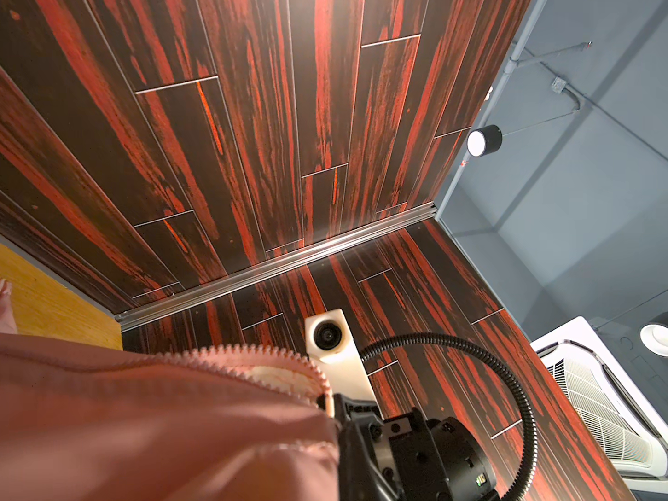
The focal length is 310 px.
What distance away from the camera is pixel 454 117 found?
0.726m

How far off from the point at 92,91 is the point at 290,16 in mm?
272

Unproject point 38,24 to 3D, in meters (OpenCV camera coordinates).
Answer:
(-0.312, -0.222, 0.336)

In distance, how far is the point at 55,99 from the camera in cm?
38.9

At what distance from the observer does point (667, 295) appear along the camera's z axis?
2136 mm

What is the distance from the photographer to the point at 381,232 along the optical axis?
966 mm

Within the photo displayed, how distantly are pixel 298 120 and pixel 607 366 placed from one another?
7.364 ft

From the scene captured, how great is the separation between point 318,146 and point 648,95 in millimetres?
2564

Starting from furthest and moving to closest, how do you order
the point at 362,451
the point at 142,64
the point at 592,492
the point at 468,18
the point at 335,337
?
the point at 592,492, the point at 468,18, the point at 142,64, the point at 335,337, the point at 362,451

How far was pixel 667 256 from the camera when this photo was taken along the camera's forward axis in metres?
2.093

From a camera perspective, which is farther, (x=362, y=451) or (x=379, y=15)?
(x=379, y=15)

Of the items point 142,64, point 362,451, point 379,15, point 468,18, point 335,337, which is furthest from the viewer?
point 468,18

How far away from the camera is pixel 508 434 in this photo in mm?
690

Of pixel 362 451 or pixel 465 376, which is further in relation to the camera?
pixel 465 376

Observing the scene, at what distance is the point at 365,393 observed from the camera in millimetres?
227

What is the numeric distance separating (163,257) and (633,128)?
2886 millimetres

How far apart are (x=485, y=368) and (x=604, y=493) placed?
31.9 cm

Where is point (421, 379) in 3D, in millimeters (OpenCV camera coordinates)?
(214, 295, 745)

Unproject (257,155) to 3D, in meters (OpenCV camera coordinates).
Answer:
(-0.140, -0.161, 0.576)

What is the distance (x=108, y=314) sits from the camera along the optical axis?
0.719 metres

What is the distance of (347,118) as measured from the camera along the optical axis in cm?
59.7

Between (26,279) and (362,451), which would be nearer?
(362,451)

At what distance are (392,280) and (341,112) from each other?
1.527ft
